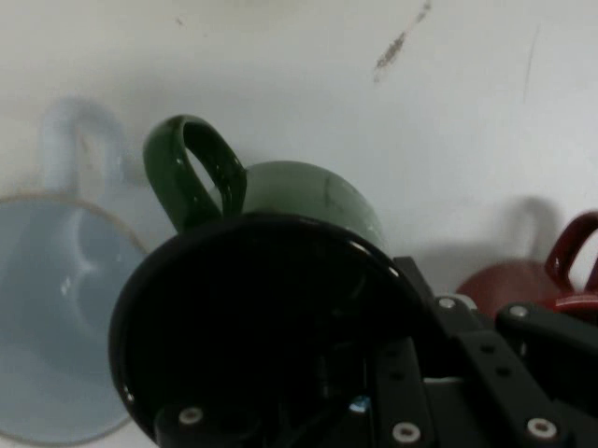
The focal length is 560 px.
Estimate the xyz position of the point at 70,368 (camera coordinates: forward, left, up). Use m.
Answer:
(0.279, 0.112, -0.071)

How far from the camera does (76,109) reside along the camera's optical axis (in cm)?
31.7

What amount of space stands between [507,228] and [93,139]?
0.236 metres

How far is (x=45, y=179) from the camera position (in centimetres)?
31.9

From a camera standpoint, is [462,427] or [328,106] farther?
[328,106]

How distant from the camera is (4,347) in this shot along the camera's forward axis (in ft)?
0.874

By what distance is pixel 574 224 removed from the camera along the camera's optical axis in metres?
0.285

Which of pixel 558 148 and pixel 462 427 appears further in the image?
pixel 558 148

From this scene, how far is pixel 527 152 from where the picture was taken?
1.021 ft

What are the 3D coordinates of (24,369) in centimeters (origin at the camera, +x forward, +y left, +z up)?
(26.6, 12.8, -6.8)

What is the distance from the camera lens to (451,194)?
317mm

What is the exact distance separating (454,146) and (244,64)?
0.124 meters

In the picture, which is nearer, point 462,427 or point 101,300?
point 462,427

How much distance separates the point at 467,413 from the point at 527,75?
247 millimetres

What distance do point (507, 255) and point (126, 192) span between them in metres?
0.217

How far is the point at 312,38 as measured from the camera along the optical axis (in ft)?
1.014

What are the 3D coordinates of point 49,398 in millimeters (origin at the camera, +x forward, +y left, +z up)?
(260, 114, -80)

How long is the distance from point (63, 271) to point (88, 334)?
1.40 inches

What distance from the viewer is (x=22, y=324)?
0.906ft

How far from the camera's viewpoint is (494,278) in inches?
12.18

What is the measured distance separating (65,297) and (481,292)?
22.0cm
